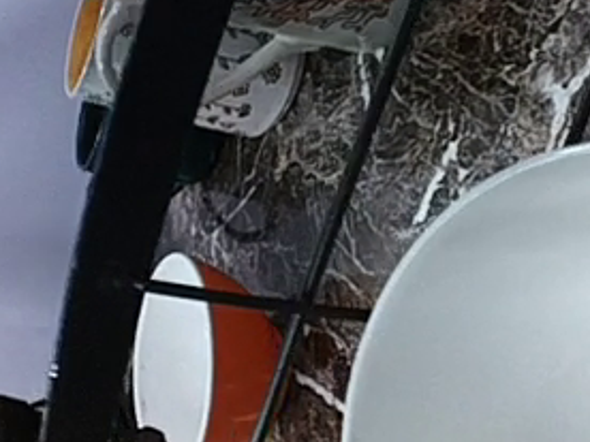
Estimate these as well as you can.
further back: the spot at [214, 346] or the spot at [7, 383]:
spot at [7, 383]
camera depth of the spot at [473, 101] (inches):
11
measured depth of the spot at [533, 218] (inches):
5
the spot at [576, 163] distance to camera (inches):
4
the spot at [5, 282] or the spot at [99, 188] farther away:
spot at [5, 282]
the spot at [576, 163] → the spot at [5, 282] length (inches):
27
dist the spot at [99, 188] to the spot at [7, 383] (inches):
28
